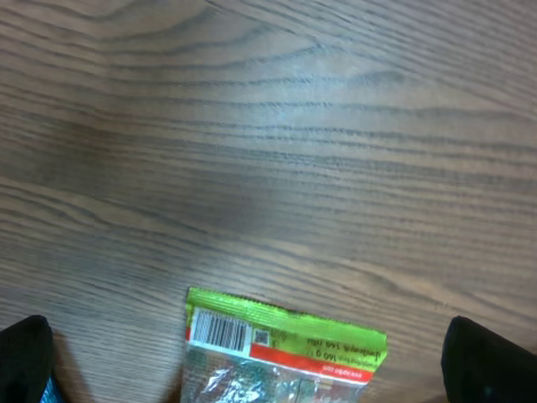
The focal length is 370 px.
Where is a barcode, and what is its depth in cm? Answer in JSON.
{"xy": [221, 331], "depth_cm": 22.9}
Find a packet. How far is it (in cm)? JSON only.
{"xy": [277, 359], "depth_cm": 23.0}
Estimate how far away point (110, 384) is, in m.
0.255
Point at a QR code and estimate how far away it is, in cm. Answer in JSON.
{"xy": [261, 335], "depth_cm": 23.6}
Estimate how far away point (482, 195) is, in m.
0.242
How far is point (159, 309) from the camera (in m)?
0.243
